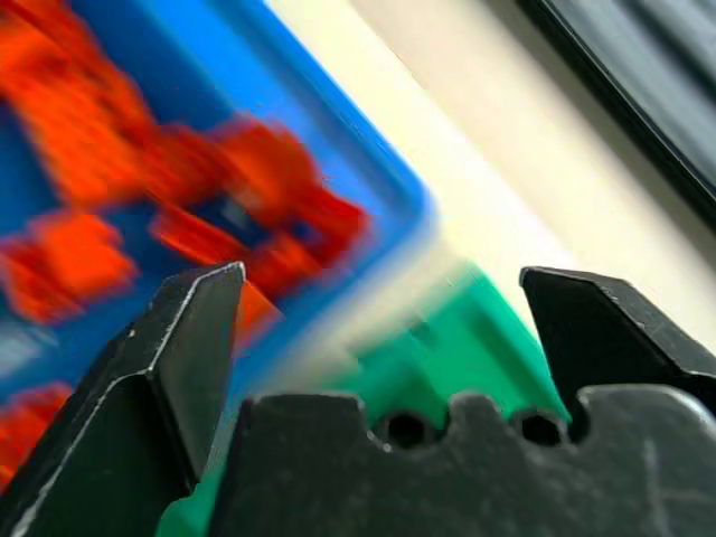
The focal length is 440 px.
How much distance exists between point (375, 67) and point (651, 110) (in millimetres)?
169

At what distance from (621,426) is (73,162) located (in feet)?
0.694

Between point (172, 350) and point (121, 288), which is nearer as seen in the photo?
point (172, 350)

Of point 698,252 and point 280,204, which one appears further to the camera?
point 698,252

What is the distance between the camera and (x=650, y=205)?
265mm

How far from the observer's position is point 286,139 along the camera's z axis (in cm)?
20.6

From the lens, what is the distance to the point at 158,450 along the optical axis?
65 mm

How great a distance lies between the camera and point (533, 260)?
237mm

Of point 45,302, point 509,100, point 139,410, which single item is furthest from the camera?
point 509,100

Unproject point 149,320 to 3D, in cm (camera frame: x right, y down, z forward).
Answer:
(-3.2, 0.8, 6.8)

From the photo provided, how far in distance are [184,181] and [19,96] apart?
7.9 centimetres

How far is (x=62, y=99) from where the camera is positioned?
0.632 ft

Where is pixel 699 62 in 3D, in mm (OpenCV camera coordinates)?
(220, -130, 278)

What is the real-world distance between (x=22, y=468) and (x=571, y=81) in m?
0.304

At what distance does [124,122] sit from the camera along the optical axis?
19.6 centimetres

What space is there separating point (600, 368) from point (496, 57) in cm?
24.4

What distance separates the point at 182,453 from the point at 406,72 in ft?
0.770

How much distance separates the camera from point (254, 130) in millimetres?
204

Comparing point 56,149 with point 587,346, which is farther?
point 56,149

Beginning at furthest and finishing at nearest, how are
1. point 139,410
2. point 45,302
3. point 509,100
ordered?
1. point 509,100
2. point 45,302
3. point 139,410

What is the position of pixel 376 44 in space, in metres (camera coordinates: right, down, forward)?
(0.013, -0.126, 0.247)

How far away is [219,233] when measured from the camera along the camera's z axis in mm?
188

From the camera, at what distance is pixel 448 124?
24.6 cm
